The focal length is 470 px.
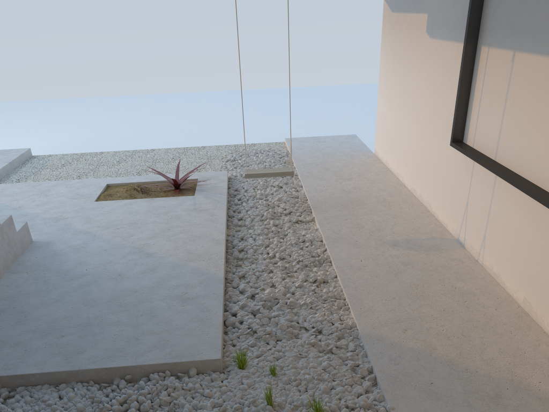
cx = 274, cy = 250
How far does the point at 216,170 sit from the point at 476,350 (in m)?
4.09

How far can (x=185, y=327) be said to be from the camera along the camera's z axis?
2866 millimetres

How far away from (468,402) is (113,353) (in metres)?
1.90

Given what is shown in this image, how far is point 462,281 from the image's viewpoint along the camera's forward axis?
131 inches

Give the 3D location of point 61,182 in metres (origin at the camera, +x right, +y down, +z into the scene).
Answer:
(-2.44, -0.79, 5.43)

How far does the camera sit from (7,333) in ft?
9.44

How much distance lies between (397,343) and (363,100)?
38.5ft

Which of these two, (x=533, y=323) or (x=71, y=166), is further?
(x=71, y=166)

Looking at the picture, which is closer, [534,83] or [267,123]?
[534,83]

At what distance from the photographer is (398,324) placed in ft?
9.55

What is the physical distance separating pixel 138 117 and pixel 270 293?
10.4 meters

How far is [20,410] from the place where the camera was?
2.40 metres

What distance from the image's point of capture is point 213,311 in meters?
3.01

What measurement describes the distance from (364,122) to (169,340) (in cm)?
931

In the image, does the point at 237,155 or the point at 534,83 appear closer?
the point at 534,83

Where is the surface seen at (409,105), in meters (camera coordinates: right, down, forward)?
(1.37, -1.47, 4.81)

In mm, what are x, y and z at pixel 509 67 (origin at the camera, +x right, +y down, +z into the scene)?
(1468, -1141, 2956)

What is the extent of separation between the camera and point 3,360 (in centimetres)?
265

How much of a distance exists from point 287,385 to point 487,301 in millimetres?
1503

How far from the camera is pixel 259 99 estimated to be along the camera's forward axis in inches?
554

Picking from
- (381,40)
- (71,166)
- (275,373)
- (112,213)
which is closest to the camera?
(275,373)

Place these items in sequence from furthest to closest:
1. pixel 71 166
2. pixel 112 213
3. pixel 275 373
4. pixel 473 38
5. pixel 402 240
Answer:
pixel 71 166, pixel 112 213, pixel 402 240, pixel 473 38, pixel 275 373

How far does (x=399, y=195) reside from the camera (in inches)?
191
